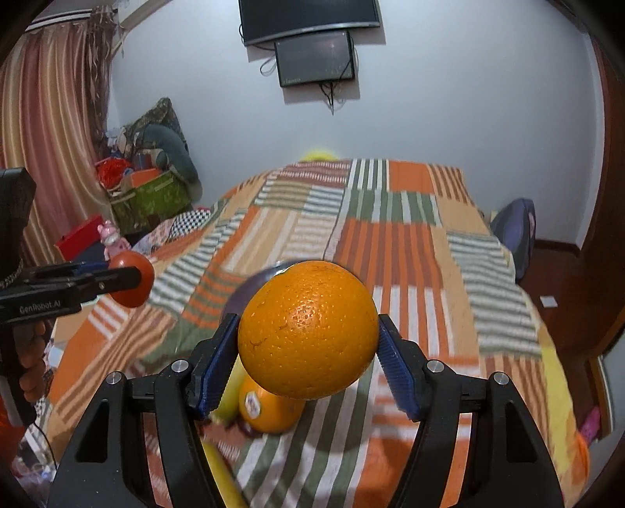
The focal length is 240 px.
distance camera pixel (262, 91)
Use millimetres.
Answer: Estimated at 1112 mm.
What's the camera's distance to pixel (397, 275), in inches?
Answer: 13.2 in.
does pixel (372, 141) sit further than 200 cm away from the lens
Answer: no
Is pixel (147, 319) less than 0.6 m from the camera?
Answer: yes
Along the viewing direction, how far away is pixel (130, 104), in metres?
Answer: 1.242 m.
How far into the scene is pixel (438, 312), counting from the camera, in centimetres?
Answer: It's 26.4 cm away.
